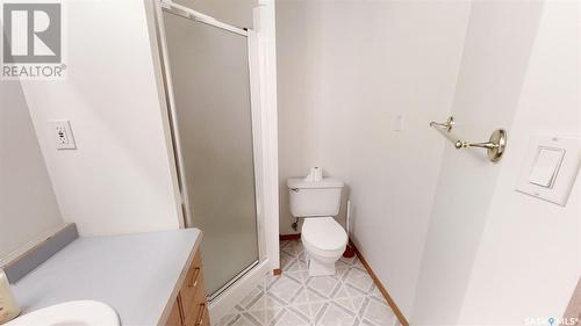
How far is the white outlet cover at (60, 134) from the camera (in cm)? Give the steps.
Edges: (58, 120), (67, 149)
True size ≈ 11.3 cm
Size in pixels = sqrt((67 - 58)^2 + (149 - 120)^2) = 30 px
Focal length ≈ 220 px
Distance = focal length * true size / size in pixels = 220 * 11.3 / 30 = 82.9 cm
